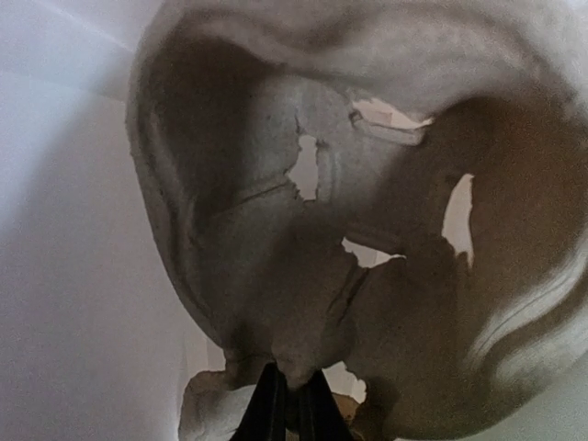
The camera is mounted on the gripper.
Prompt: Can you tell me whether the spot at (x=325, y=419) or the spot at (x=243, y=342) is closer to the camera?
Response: The spot at (x=325, y=419).

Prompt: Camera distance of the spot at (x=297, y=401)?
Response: About 7.5 centimeters.

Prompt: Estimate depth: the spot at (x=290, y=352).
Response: About 8.3 centimeters.

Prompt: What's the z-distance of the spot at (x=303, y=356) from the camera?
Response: About 8.1 centimeters.

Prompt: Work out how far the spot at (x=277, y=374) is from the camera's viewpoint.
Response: About 8.3 centimeters.

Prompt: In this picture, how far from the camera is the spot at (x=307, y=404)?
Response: About 7.0 centimeters.

